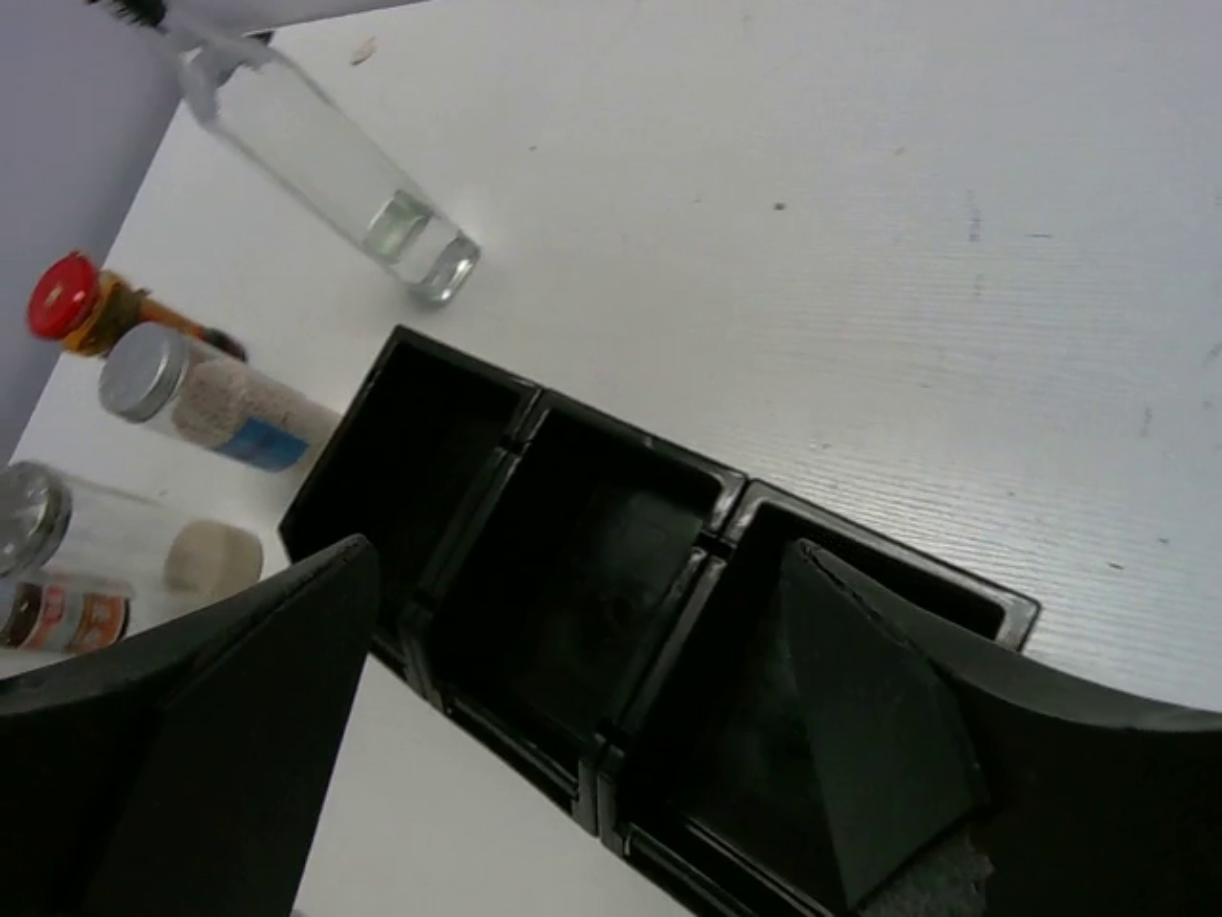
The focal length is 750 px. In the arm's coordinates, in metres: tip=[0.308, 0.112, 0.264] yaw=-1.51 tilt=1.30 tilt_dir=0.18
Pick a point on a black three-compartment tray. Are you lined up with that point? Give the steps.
Black three-compartment tray: pixel (579, 568)
Going straight down, the gripper lands at: (811, 685)
Offset right in the picture ≈ -0.124 m
Offset up in the picture ≈ 0.070 m
Picture right, in the arm's axes = (cos(yaw), sin(yaw)) = (cos(-1.51), sin(-1.51)) = (0.061, -0.998)
Picture up, in the arm's axes = (-sin(yaw), cos(yaw)) = (0.998, 0.061)
Move = offset right * picture right + offset up * picture up = -0.124 * (0.061, -0.998) + 0.070 * (0.998, 0.061) = (0.062, 0.128) m
Target = tip + move = (0.308, 0.112) + (0.062, 0.128) = (0.370, 0.240) m
Distance to move = sqrt(0.062^2 + 0.128^2) = 0.142 m
Lined up (within 0.02 m)? 0.142 >= 0.02, so no
